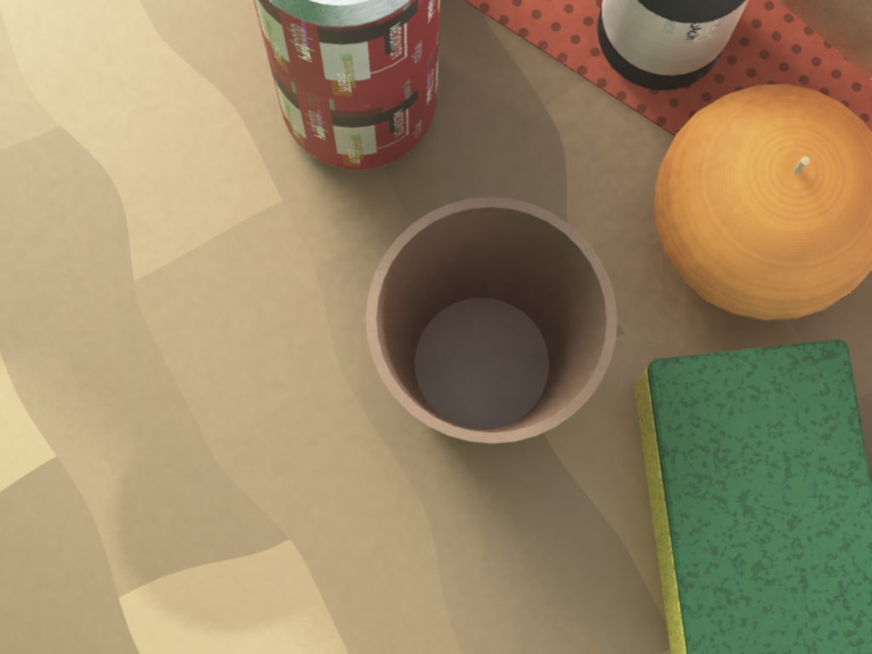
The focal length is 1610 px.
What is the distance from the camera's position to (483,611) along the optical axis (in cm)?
51.4

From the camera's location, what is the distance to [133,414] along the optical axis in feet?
1.72

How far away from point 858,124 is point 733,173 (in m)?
0.04

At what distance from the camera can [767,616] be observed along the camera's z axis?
1.569 ft

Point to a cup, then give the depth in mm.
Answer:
[491, 320], 529 mm

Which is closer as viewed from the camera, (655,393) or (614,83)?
(655,393)

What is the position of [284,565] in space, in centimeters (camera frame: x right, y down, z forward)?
(-4.8, 7.6, 51.6)

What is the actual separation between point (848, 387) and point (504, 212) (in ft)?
0.40

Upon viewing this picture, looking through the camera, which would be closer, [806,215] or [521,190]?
[806,215]

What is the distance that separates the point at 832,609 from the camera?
1.571ft

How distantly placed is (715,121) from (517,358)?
0.331ft

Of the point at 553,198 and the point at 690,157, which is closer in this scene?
the point at 690,157

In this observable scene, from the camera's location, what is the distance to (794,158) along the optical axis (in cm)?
47.3

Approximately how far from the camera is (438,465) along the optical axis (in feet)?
1.72

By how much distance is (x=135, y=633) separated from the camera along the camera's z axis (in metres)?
0.51

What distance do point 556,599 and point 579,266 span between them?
11.5cm

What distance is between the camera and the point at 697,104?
548mm

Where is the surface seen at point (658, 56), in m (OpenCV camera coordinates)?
(0.072, -0.087, 0.519)
